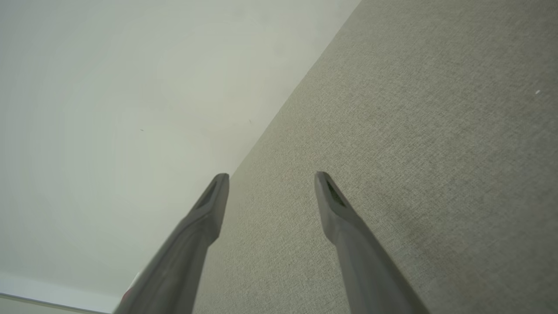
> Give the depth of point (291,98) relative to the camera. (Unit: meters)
Approx. 0.421 meters
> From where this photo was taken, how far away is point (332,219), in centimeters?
Approx. 8.3 centimeters
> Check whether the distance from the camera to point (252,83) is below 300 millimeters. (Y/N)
N
